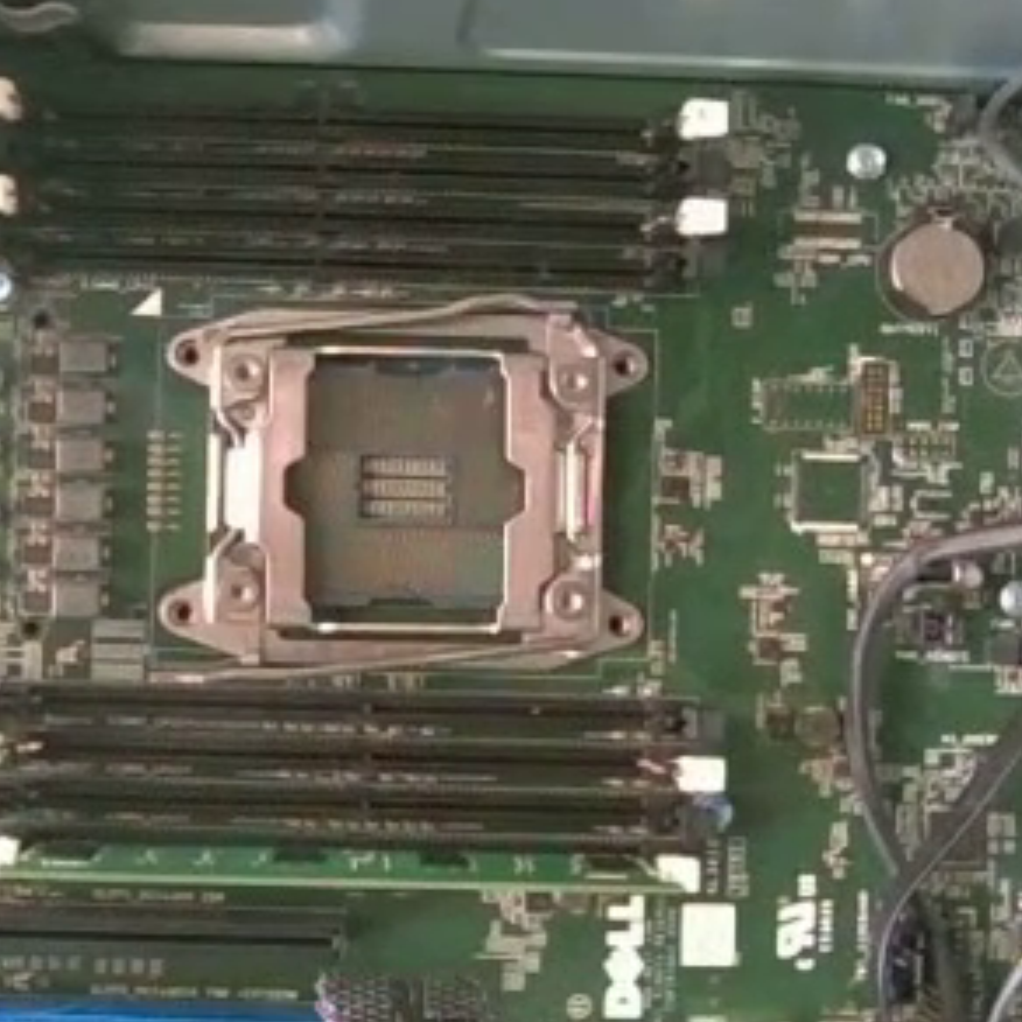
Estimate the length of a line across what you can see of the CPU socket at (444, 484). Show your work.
Real size ≈ 8.3 cm
Edges: (208, 484), (600, 484)
Size in the image = 600 − 208 = 392 px
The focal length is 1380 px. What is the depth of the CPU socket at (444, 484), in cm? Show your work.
Depth = focal length × real size ÷ size in the image = 1380 × 8.3 ÷ 392 = 29.2 cm
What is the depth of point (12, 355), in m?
0.298
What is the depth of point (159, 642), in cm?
29.7
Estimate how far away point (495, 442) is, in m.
0.296
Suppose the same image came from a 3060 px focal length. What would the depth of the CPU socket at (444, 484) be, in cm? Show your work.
Depth = focal length × real size ÷ size in the image = 3060 × 8.3 ÷ 392 = 64.8 cm
